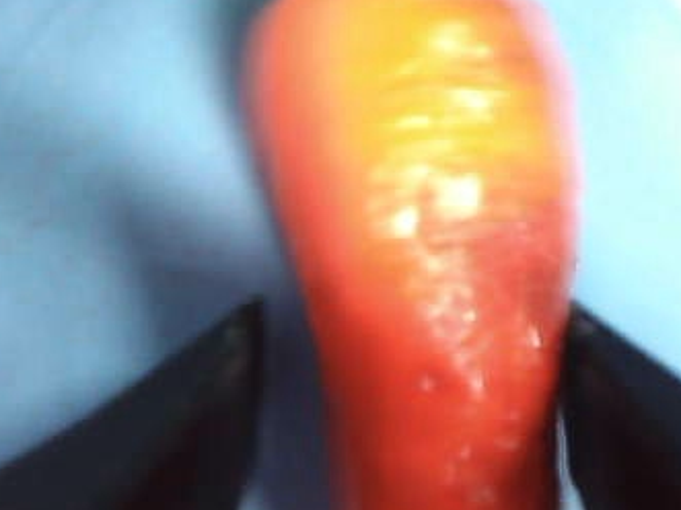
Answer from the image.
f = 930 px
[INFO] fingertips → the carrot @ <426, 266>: 1.9 centimeters
